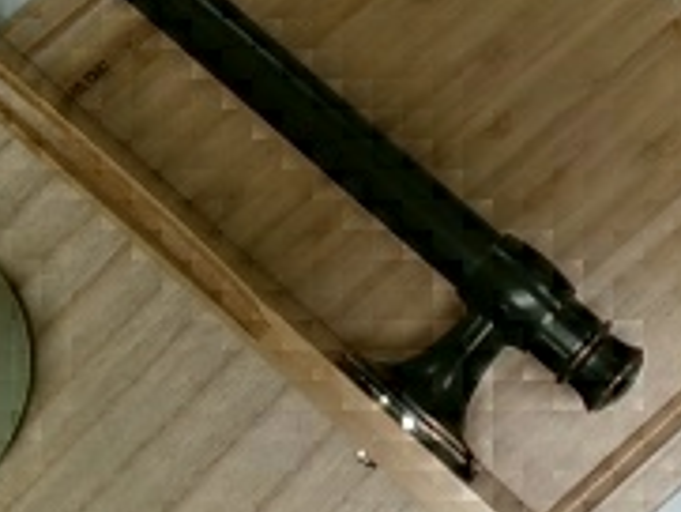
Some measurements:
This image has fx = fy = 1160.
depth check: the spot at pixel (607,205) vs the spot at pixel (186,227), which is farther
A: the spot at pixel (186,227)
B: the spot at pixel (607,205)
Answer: B
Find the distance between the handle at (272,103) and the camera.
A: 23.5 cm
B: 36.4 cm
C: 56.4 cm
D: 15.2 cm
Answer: B
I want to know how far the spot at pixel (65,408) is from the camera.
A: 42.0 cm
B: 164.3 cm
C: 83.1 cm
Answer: A
